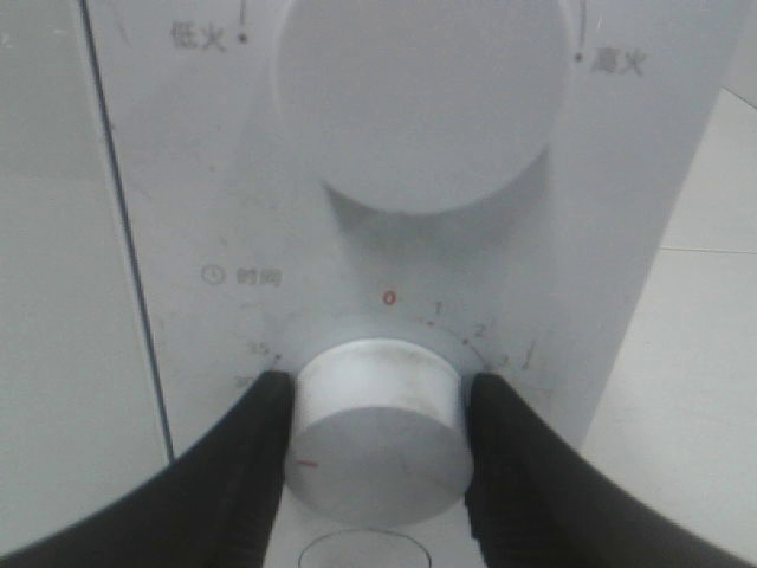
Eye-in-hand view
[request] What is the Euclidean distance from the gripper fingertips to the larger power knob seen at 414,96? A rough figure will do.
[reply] about 3 in
